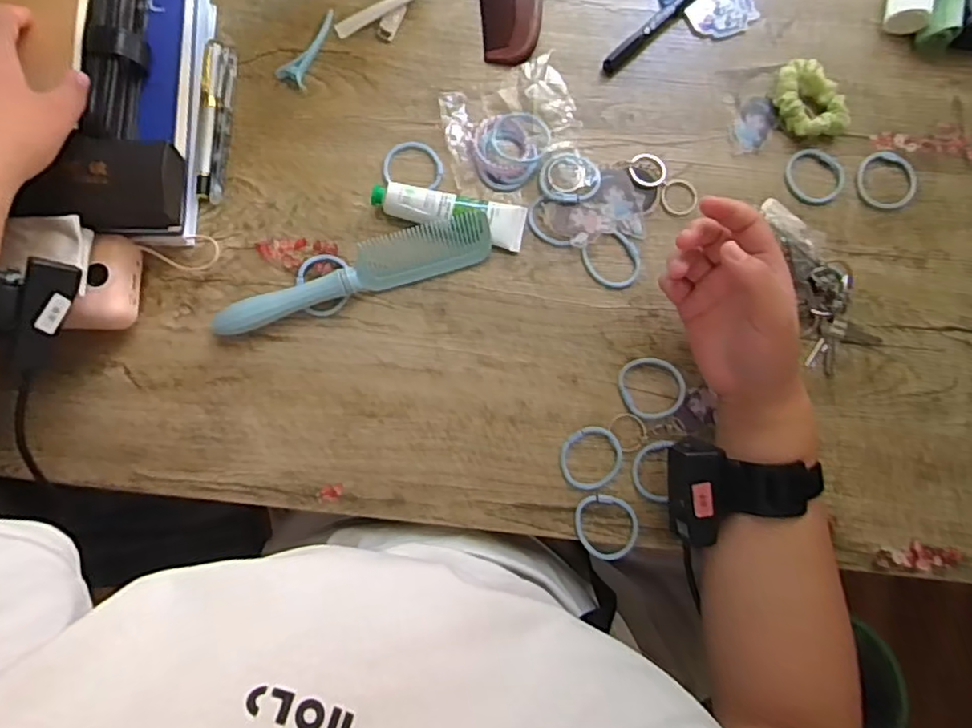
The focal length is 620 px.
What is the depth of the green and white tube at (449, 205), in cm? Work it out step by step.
Endpoints: (370, 199), (524, 230)
Actual span ≈ 12.4 cm
Apparent span = √((524 − 370)² + (230 − 199)²) = 157 px
Distance from the camera = focal length × actual span / apparent span = 620 × 12.4 / 157 = 49.0 cm
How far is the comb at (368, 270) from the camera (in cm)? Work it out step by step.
Endpoints: (218, 312), (491, 232)
Actual span ≈ 22.1 cm
Apparent span = √((491 − 218)² + (312 − 232)²) = 284 px
Distance from the camera = focal length × actual span / apparent span = 620 × 22.1 / 284 = 48.2 cm
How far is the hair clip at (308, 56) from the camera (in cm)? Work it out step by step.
Endpoints: (332, 9), (296, 89)
Actual span ≈ 7.3 cm
Apparent span = √((332 − 296)² + (89 − 9)²) = 88 px
Distance from the camera = focal length × actual span / apparent span = 620 × 7.3 / 88 = 51.4 cm
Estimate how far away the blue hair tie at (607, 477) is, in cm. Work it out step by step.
Endpoints: (590, 426), (590, 491)
Actual span ≈ 5.0 cm
Apparent span = 491 − 426 = 65 px
Distance from the camera = focal length × actual span / apparent span = 620 × 5.0 / 65 = 47.7 cm
